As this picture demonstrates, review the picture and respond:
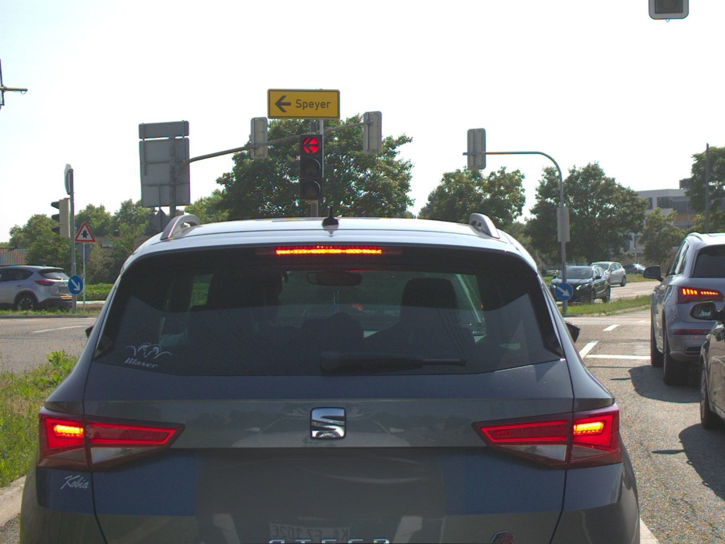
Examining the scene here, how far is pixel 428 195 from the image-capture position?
230 feet

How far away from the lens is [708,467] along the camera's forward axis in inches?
420

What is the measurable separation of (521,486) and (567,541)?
7.2 inches

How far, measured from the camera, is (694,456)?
1117cm

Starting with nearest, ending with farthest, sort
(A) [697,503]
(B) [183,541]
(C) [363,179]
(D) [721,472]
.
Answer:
(B) [183,541] < (A) [697,503] < (D) [721,472] < (C) [363,179]

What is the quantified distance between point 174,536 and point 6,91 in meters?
37.9

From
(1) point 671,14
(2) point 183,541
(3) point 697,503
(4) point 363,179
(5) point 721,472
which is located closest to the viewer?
(2) point 183,541

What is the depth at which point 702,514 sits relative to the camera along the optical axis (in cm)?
875

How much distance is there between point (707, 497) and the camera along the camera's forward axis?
934 cm

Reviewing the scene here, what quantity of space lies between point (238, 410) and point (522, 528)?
0.80 meters

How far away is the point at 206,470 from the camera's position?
13.3ft

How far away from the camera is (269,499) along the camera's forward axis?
13.1 ft

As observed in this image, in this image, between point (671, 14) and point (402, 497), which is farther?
point (671, 14)

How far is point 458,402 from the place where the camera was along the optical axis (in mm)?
4009

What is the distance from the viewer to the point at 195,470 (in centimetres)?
402

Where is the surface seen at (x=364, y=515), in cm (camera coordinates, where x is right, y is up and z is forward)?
(1, -62, 400)

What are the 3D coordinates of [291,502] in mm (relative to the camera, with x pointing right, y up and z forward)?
(-179, -573, 3899)

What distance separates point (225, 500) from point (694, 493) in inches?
248

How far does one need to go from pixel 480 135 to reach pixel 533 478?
47708 mm

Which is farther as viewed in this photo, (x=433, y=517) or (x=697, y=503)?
(x=697, y=503)

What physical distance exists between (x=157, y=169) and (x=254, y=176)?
15506mm

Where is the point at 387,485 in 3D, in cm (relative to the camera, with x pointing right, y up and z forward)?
(7, -56, 412)
